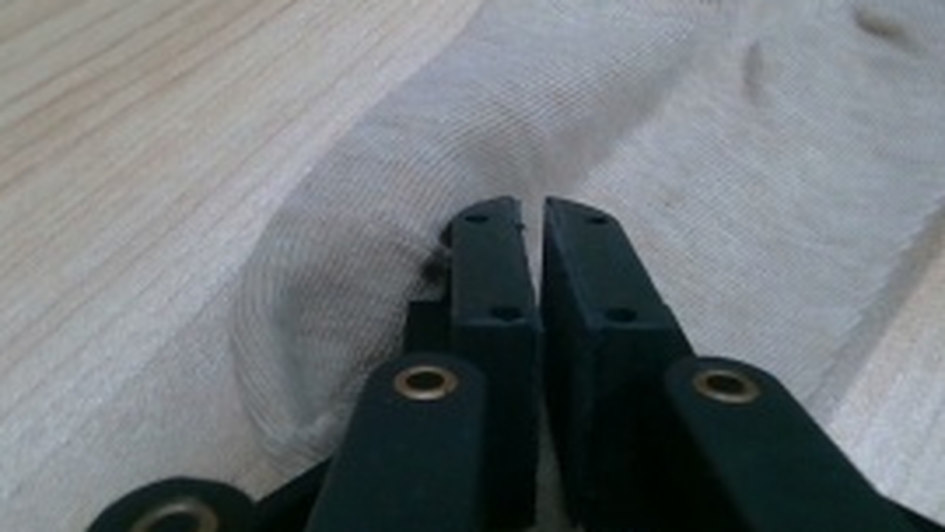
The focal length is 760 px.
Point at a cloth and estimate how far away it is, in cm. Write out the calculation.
Position in the image: (729, 71)
Opposite edges: (477, 15), (846, 384)
Span in the image = √((846 - 477)² + (384 - 15)²) = 522 px
Physical span ≈ 8.2 cm
Distance = focal length × physical span / span in the image = 760 × 8.2 / 522 = 11.9 cm
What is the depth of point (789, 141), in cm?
11.3
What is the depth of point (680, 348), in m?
0.072
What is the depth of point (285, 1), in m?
0.140
